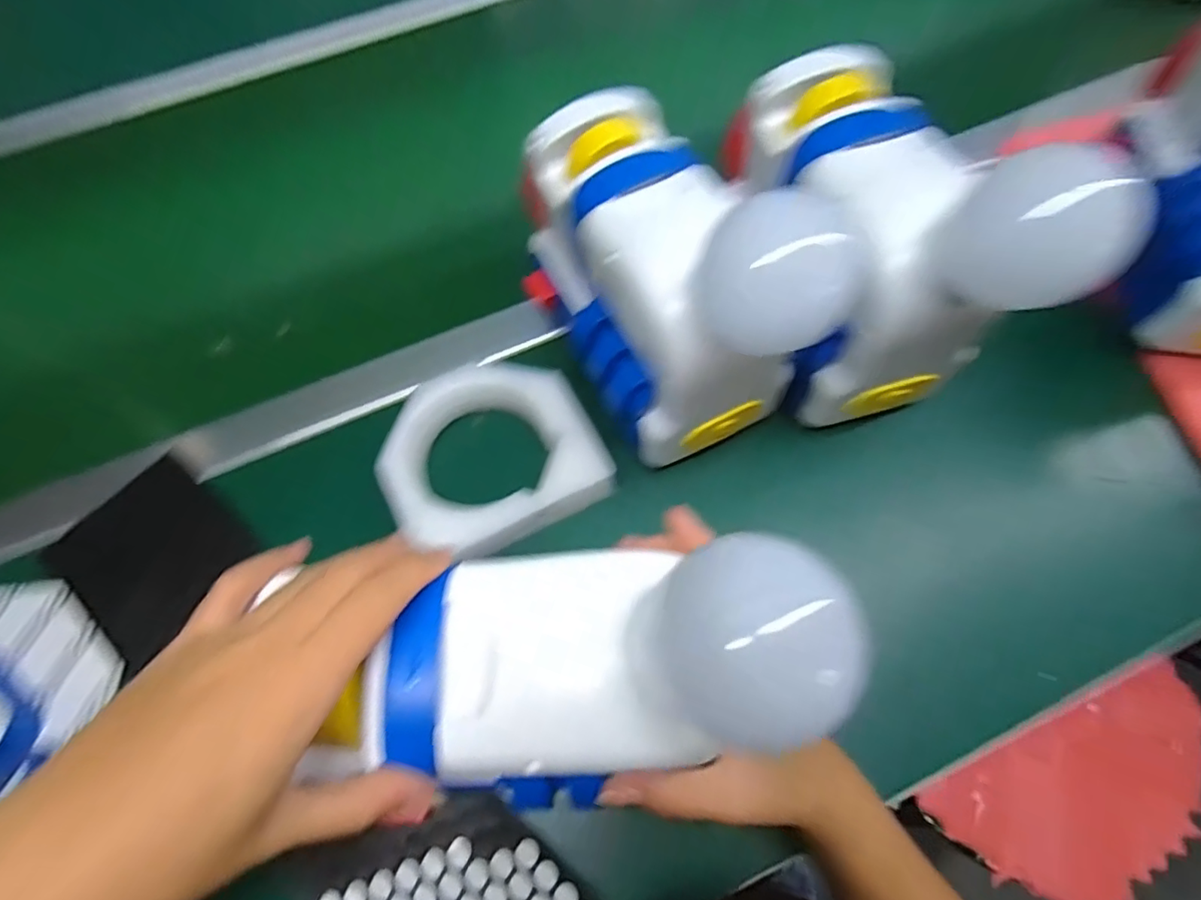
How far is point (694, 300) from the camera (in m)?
0.252
